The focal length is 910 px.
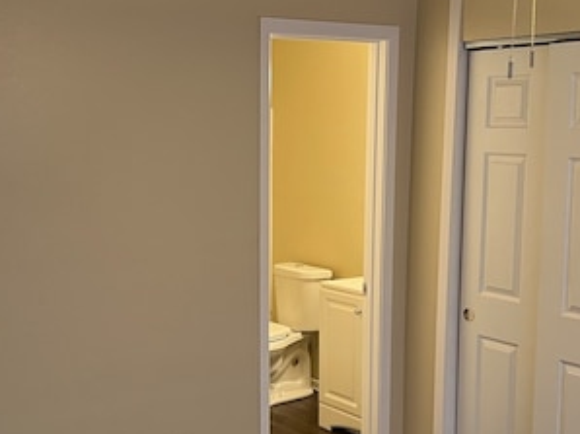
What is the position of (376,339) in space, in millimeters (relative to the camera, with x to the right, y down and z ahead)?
(390, 558, 4126)

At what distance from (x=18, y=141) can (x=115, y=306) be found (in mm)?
712

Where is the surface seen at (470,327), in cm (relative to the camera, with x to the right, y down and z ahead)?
(78, 49, 399)

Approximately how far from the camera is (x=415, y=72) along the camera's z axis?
408 cm

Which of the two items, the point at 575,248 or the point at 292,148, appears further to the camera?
the point at 292,148

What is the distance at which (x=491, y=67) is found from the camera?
12.5 ft

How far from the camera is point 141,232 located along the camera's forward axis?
336cm

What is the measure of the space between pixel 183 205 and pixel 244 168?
1.01 ft

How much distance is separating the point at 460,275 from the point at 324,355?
46.8 inches

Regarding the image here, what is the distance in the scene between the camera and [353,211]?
204 inches

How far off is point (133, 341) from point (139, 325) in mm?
63

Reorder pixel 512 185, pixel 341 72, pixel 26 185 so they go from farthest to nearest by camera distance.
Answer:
1. pixel 341 72
2. pixel 512 185
3. pixel 26 185

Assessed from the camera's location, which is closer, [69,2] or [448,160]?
[69,2]

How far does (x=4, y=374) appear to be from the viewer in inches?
122

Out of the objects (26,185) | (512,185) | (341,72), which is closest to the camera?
(26,185)

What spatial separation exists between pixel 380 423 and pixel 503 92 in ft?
5.15

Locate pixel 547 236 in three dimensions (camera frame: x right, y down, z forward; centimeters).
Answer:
(99, 8, 357)

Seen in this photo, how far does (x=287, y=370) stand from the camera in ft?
18.2

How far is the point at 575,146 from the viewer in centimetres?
345

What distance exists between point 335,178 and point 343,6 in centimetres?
158

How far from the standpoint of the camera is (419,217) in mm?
4099

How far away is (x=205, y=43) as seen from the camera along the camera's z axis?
346 centimetres

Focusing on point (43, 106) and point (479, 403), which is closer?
point (43, 106)
